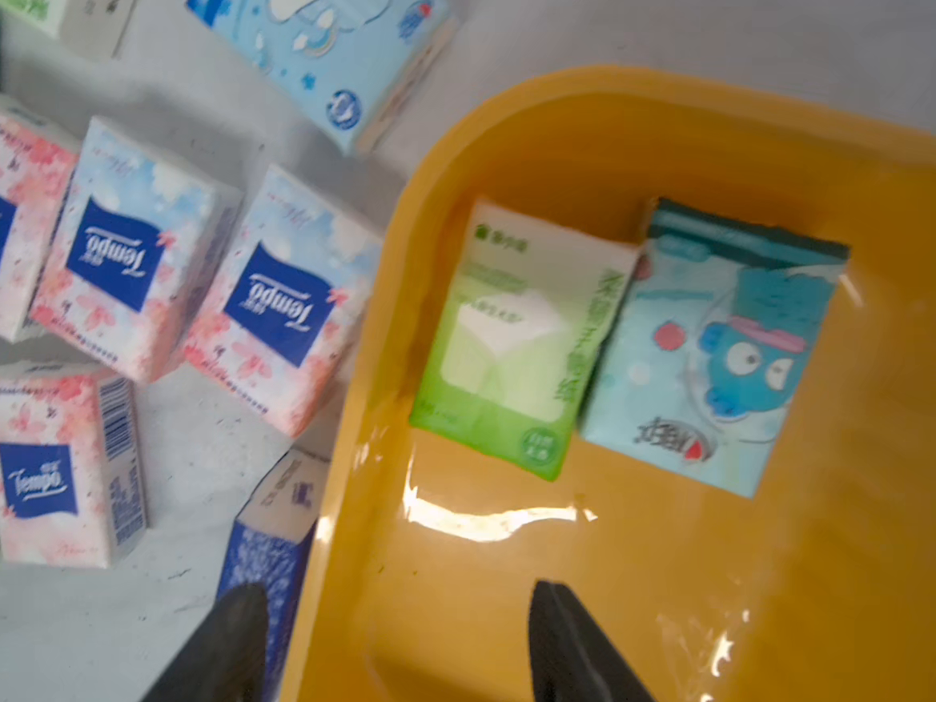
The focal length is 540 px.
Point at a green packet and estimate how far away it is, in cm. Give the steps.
Location: (539, 282)
Opposite edges: (478, 450), (557, 225)
Span in the image = sqrt((557 - 478)^2 + (450 - 225)^2) = 238 px
Actual span: about 6.9 cm
Depth = focal length * actual span / span in the image = 540 * 6.9 / 238 = 15.7 cm
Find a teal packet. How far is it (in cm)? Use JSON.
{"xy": [709, 349], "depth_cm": 15.5}
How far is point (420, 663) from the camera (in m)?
0.217
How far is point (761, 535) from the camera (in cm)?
18.9
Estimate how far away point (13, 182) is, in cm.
18.9
